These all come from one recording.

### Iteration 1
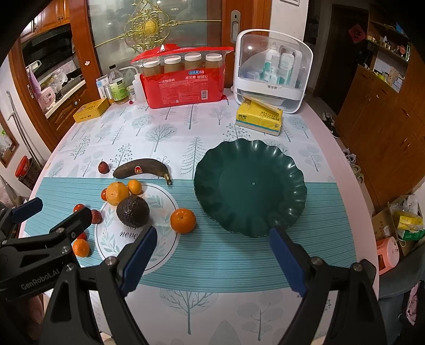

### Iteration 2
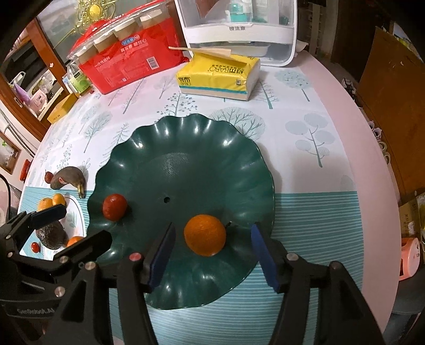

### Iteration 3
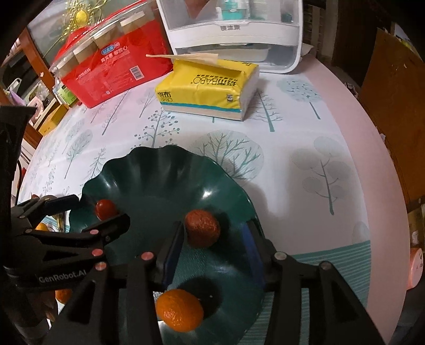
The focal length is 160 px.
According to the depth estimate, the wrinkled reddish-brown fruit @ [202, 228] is 11.8 cm from the camera.
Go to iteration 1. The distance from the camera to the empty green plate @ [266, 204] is 31.0 cm.
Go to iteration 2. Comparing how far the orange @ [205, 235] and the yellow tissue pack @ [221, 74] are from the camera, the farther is the yellow tissue pack.
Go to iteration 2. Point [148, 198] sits 19.0 cm from the camera.
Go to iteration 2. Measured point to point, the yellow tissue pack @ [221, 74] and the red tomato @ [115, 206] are 24.0 cm apart.
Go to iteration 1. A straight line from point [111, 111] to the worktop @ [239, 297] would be 78.0 cm long.
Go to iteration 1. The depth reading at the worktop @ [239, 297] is 21.8 cm.
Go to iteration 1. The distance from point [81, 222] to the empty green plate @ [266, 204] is 30.1 cm.
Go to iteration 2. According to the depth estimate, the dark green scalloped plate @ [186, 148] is 21.0 cm from the camera.
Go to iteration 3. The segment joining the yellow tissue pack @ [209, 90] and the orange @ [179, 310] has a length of 21.7 cm.
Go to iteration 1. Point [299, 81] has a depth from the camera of 40.8 cm.
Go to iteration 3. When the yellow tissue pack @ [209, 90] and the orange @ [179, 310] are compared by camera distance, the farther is the yellow tissue pack.
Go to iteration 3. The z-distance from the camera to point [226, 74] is 17.0 cm.
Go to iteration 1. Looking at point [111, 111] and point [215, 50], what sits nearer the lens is point [215, 50].
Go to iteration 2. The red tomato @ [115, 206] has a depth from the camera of 16.7 cm.
